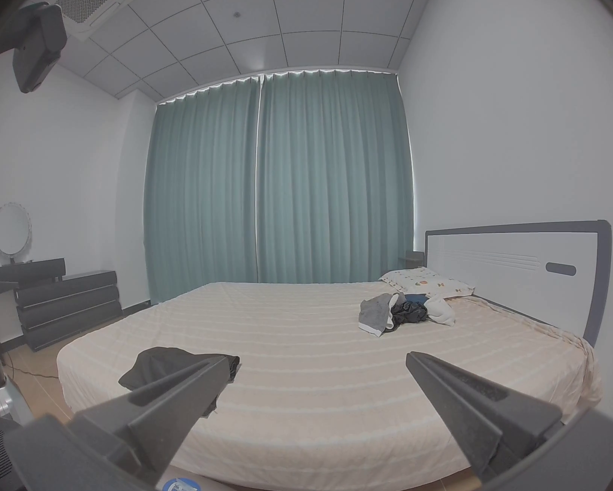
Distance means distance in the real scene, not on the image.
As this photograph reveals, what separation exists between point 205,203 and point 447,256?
2486mm

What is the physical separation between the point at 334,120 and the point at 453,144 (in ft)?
4.26

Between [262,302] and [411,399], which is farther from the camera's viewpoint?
[262,302]

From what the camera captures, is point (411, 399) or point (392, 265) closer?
point (411, 399)

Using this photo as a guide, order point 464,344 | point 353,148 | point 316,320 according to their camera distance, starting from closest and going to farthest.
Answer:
point 464,344 < point 316,320 < point 353,148

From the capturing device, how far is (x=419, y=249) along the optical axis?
1.85 m

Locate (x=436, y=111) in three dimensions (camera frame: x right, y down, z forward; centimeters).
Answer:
(111.1, -118.9, 130.4)

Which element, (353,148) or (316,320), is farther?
(353,148)

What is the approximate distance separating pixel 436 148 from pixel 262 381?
1989mm

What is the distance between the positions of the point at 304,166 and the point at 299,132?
0.41m

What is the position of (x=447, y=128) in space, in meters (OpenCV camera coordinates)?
(1.103, -0.955, 1.212)

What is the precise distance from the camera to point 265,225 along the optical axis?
208.1 cm

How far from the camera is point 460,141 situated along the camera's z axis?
108.4cm

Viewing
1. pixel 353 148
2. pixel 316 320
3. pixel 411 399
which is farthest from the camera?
pixel 353 148

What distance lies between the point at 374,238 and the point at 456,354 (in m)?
1.61

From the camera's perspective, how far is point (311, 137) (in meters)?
2.02

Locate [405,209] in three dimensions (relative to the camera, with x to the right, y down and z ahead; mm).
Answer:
(1081, -413, 1986)

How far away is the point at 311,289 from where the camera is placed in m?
1.50

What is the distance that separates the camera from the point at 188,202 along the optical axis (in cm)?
213.4

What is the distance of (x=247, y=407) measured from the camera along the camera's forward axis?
0.34 meters

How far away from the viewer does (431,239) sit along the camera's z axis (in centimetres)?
156.1

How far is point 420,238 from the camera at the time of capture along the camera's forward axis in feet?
6.00

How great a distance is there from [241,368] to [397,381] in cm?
44.5
